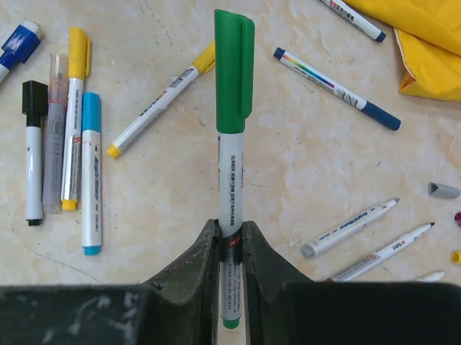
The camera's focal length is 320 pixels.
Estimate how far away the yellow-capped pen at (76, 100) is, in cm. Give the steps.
Real size: about 14.0 cm
Opposite edges: (71, 210), (80, 29)
Size in the image = sqrt((80 - 71)^2 + (210 - 29)^2) = 181 px
Distance from the camera = focal length * real size / size in the image = 320 * 14.0 / 181 = 24.8 cm
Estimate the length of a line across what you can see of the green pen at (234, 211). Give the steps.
Real size: about 12.8 cm
Opposite edges: (234, 14), (234, 327)
Size in the image = 327 - 14 = 313 px
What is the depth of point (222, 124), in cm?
11.6
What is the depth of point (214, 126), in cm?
27.0
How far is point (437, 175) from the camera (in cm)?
32.4
